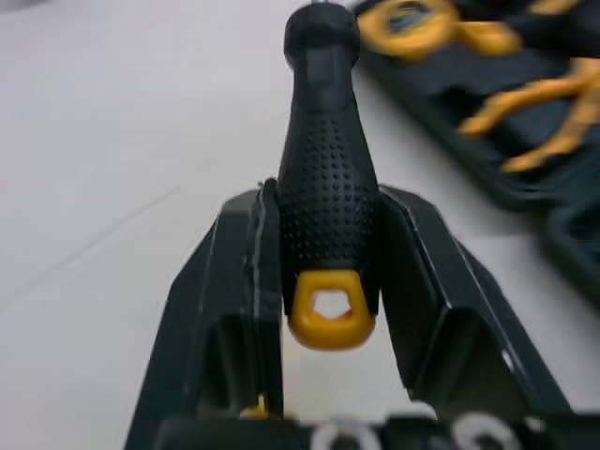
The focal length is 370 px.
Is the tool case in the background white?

No, the tool case is black.

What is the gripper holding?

A black tool handle with a yellow end

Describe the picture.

A black gripper holds a dark textured tool handle above a pale surface, with a blurry black case of yellow-and-black tools at the upper right.

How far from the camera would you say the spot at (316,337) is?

Its depth is about 7.5 cm.

